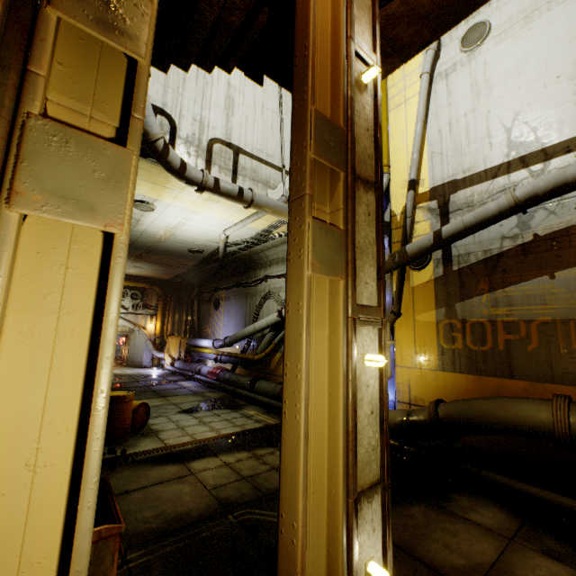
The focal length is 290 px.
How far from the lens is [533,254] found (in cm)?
677

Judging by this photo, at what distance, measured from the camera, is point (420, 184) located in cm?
920

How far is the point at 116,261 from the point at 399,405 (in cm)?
932

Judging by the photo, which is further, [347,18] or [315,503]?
[347,18]

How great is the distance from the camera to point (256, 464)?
6.31 meters

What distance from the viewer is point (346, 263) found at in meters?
2.62

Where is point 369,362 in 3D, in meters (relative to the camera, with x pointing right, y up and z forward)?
(0.76, -0.70, 2.70)

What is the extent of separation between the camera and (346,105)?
2.89m

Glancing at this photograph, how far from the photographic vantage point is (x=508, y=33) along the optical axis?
7754 millimetres

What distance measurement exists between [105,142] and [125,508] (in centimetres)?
558

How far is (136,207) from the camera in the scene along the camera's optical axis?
33.3 ft

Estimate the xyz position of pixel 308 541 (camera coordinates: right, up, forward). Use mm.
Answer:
(157, -1969, 2238)

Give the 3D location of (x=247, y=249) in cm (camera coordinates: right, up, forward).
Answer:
(-209, 195, 1468)

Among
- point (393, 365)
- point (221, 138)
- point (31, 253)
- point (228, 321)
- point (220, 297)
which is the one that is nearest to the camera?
point (31, 253)

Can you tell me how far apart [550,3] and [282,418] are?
1145 centimetres

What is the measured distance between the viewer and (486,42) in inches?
322

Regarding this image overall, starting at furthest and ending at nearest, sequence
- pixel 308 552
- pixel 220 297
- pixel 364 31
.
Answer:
pixel 220 297 → pixel 364 31 → pixel 308 552

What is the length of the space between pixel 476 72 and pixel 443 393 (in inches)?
362

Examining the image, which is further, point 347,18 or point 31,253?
point 347,18

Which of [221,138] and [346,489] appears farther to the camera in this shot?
[221,138]

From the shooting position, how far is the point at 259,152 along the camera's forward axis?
956 cm

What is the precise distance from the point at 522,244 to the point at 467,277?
1397 millimetres

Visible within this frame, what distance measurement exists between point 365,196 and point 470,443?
7.44 meters
